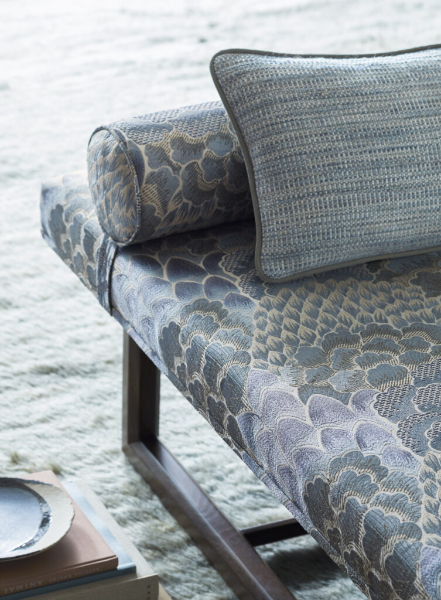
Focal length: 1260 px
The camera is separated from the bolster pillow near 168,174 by 215 centimetres.
